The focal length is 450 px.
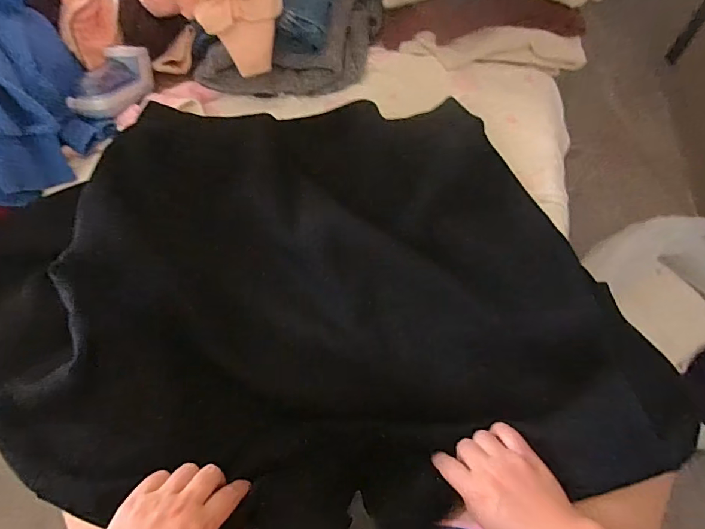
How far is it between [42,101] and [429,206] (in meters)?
0.454

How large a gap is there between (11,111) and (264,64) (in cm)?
28.3

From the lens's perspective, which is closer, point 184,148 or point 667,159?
point 184,148

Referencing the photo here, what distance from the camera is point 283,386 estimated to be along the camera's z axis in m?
0.456

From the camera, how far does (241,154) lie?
501 mm

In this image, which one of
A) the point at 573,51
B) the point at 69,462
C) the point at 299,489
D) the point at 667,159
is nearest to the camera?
the point at 69,462

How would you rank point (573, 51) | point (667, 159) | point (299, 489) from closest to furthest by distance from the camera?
point (299, 489), point (573, 51), point (667, 159)

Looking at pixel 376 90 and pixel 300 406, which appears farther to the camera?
pixel 376 90

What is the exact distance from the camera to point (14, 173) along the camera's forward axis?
496 millimetres

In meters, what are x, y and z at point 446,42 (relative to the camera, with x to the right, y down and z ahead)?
(0.126, -0.295, 0.604)

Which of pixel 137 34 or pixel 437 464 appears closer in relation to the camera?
pixel 437 464

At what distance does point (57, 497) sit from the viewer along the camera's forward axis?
1.200 feet

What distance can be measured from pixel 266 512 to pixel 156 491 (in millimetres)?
110

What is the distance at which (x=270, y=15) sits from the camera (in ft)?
1.782

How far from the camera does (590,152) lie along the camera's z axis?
1.277m

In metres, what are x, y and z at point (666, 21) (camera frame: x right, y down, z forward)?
(0.813, -0.628, 1.174)

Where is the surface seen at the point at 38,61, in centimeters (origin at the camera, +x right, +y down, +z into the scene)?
(-36.4, -23.5, 52.8)

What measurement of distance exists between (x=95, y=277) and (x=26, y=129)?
21.8 centimetres

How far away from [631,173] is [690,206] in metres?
0.161

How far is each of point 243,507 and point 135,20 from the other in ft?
1.974

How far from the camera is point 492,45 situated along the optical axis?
602 millimetres

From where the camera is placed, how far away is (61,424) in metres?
0.384

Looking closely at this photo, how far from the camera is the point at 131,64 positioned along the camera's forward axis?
1.955ft
